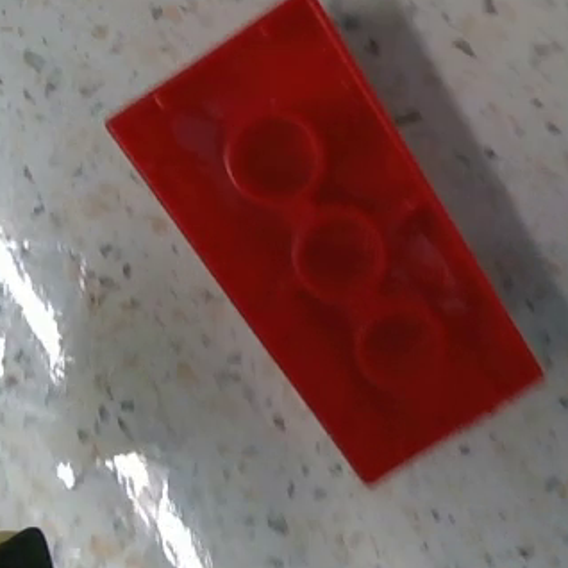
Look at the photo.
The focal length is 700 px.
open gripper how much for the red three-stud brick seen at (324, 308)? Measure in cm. roughly 3.2 centimetres
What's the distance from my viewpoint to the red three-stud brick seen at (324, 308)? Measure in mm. roughly 99 millimetres
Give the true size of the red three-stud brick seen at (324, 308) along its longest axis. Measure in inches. roughly 2.5 inches
